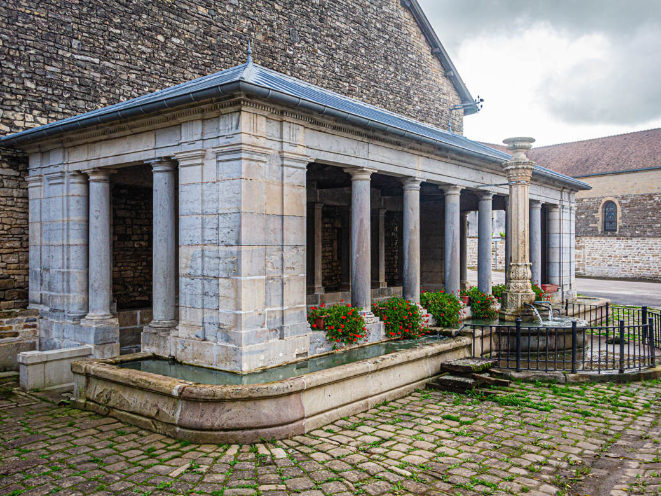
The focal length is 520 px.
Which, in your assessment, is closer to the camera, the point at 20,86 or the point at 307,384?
the point at 307,384

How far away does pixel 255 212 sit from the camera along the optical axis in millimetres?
6987

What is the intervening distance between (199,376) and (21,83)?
6.87 metres

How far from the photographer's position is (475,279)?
28445 millimetres

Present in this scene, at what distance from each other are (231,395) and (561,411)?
4.23 metres

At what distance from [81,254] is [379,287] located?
8769 mm

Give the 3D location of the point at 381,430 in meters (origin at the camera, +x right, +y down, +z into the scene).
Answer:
(0.58, 2.08, 5.99)

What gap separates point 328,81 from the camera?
51.5ft

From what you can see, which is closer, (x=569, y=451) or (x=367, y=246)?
(x=569, y=451)

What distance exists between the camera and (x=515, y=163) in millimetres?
10385

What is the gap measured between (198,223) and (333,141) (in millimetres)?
2505

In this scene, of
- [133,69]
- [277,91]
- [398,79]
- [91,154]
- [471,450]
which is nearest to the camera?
[471,450]

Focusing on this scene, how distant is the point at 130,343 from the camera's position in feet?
33.2

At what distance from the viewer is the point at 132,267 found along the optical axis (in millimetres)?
10668

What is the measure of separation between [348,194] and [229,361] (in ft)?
26.8

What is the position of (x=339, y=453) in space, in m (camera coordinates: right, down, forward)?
(0.09, 2.07, 5.30)

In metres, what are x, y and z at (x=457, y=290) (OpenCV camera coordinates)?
(2.80, 0.93, 11.58)

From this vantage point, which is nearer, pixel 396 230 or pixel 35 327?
pixel 35 327

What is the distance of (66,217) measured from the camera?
9.19 metres

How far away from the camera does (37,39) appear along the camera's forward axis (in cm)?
984

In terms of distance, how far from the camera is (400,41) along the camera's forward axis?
59.9 feet

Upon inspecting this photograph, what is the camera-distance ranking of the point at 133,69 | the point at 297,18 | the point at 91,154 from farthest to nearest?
1. the point at 297,18
2. the point at 133,69
3. the point at 91,154

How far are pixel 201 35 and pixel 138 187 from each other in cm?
439
